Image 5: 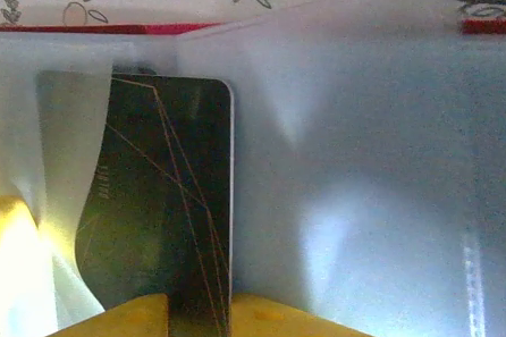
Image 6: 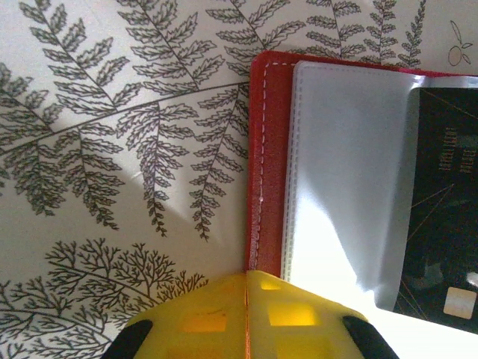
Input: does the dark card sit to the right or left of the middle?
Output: right
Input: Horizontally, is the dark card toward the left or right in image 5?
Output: left
